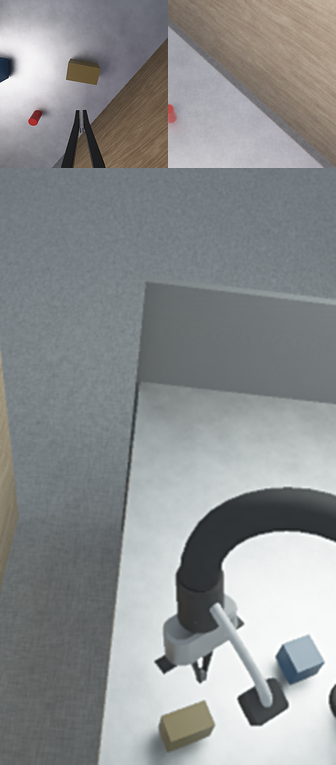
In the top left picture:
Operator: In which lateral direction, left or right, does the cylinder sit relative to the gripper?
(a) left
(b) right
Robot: (a) left
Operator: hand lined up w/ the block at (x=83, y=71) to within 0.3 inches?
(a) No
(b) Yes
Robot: (a) No
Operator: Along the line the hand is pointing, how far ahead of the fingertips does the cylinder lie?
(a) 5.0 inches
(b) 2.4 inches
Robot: (a) 5.0 inches
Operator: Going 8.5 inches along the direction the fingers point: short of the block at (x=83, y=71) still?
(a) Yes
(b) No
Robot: (b) No
